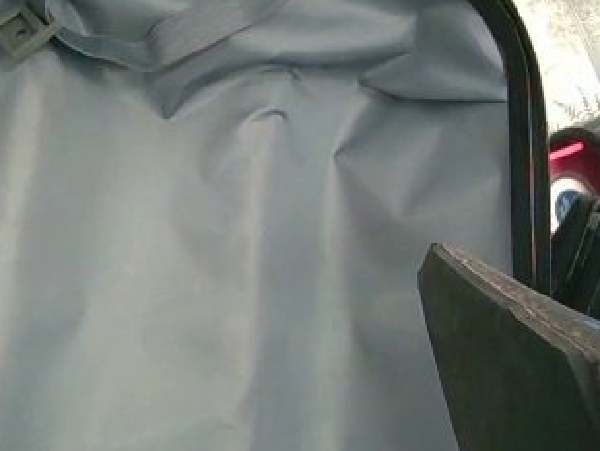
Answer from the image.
**Question:** Which has the lower depth value, pixel (233, 67) or pixel (33, 255)?
**Answer:** pixel (33, 255)

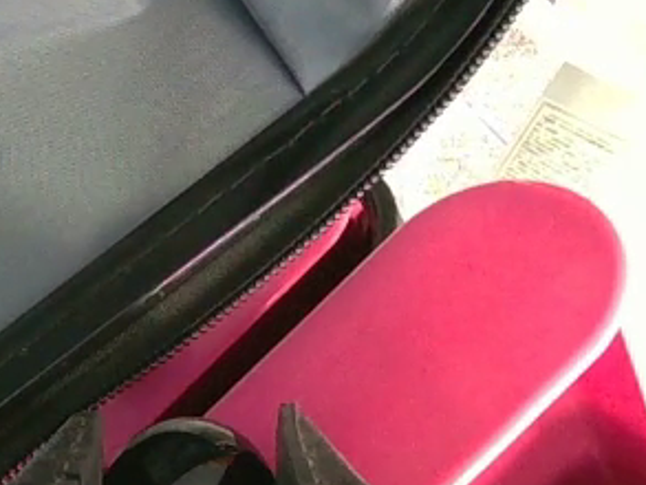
**Question:** Which has the lower depth value, pixel (223, 27) or pixel (122, 314)?
**Answer:** pixel (122, 314)

